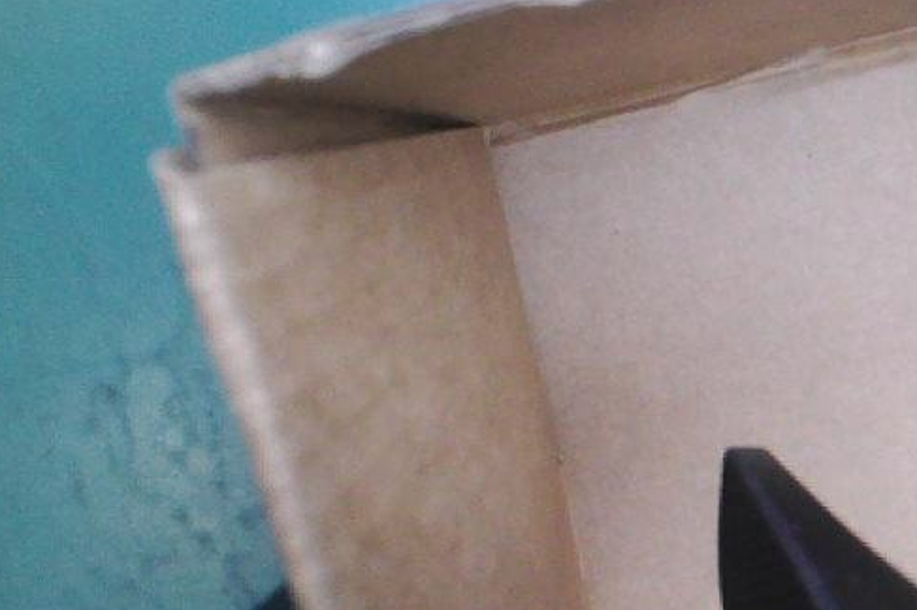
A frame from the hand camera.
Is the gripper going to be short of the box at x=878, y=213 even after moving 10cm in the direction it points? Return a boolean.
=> False
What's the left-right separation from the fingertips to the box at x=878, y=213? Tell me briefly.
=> Lining my fingers up with the box at x=878, y=213 takes a sideways move of 6cm right.
